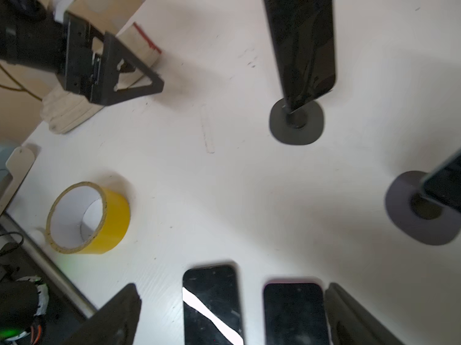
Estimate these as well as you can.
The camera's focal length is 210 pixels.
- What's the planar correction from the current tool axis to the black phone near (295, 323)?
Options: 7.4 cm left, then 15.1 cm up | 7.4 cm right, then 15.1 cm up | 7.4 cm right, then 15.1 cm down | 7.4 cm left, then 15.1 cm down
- 7.4 cm right, then 15.1 cm down
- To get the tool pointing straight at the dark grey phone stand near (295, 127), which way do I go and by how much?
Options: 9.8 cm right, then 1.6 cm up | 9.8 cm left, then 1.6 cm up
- 9.8 cm right, then 1.6 cm up
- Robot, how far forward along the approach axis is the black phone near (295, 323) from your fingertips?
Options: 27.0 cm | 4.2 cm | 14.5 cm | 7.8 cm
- 7.8 cm
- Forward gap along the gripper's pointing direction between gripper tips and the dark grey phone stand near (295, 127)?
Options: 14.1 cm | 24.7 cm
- 24.7 cm
